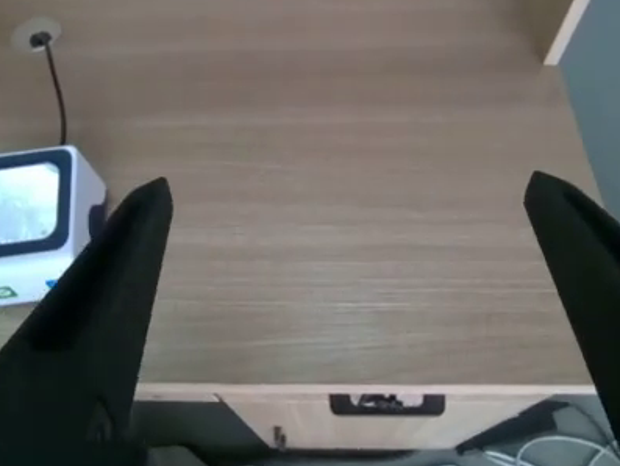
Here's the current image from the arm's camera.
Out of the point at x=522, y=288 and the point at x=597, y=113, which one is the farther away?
The point at x=597, y=113
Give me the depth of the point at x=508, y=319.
404 millimeters
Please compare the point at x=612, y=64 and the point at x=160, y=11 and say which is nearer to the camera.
The point at x=160, y=11
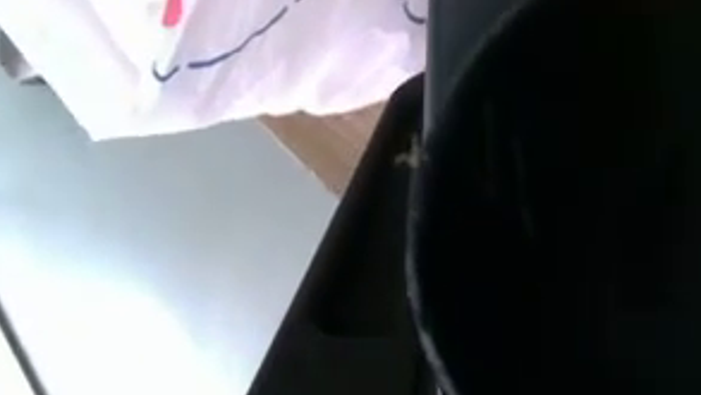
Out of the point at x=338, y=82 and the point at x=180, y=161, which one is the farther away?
The point at x=180, y=161
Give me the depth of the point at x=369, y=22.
268 millimeters
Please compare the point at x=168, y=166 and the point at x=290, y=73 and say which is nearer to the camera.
The point at x=290, y=73
